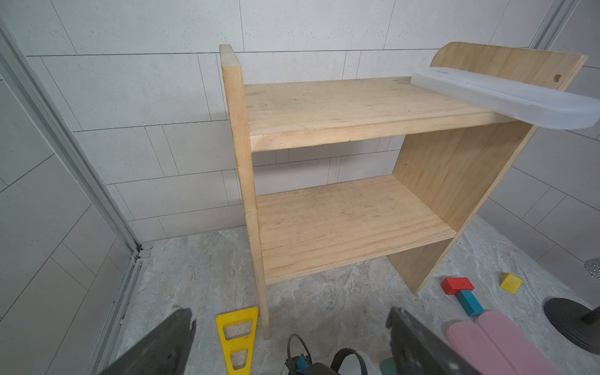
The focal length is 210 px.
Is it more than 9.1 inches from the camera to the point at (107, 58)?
Yes.
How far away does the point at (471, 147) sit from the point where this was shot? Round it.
14 inches.
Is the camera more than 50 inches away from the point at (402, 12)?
No.
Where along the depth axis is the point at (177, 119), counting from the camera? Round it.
19 inches.
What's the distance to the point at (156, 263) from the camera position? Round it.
23 inches.
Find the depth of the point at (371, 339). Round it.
18 inches.
